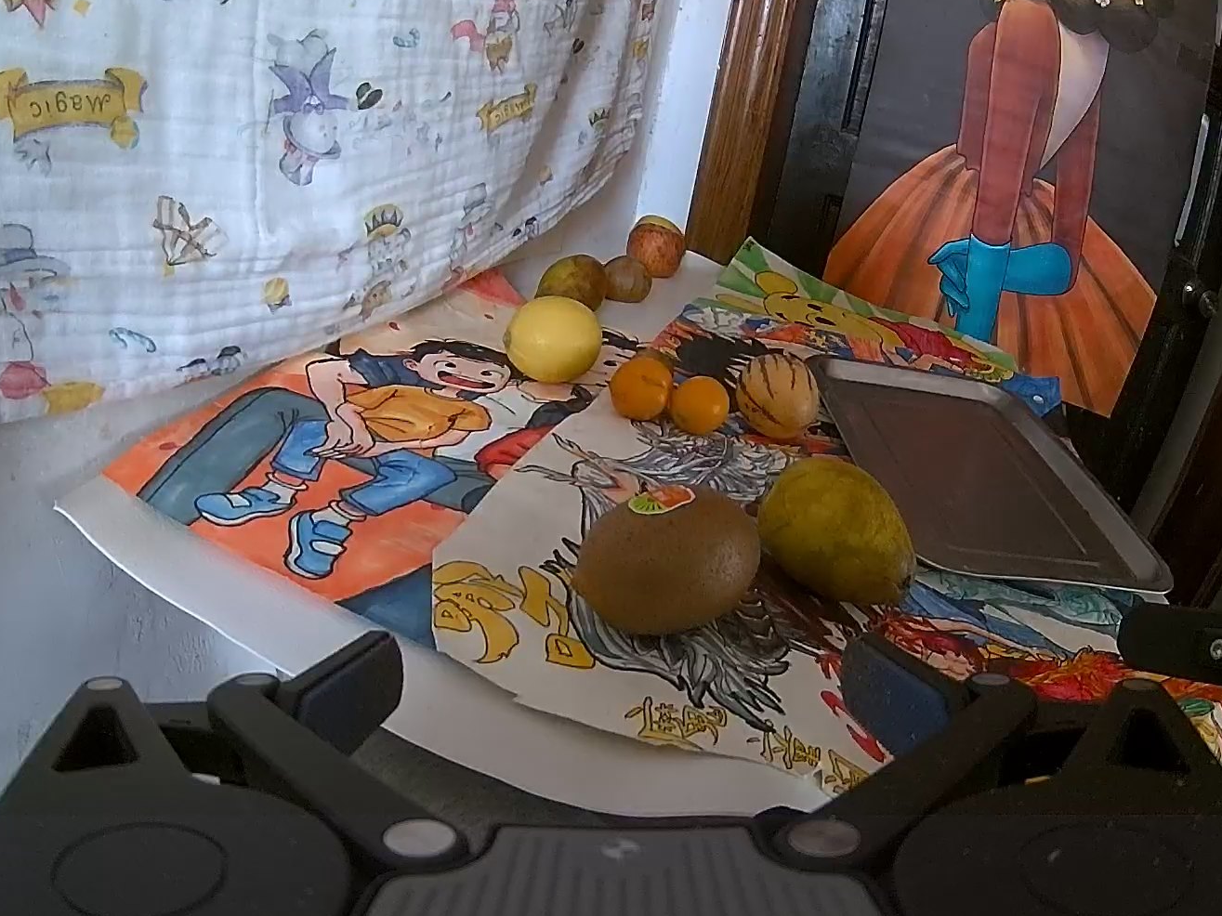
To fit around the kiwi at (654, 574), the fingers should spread 1.6 inches.
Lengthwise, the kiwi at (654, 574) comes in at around 2.5 inches.
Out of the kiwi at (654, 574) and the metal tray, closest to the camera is the kiwi.
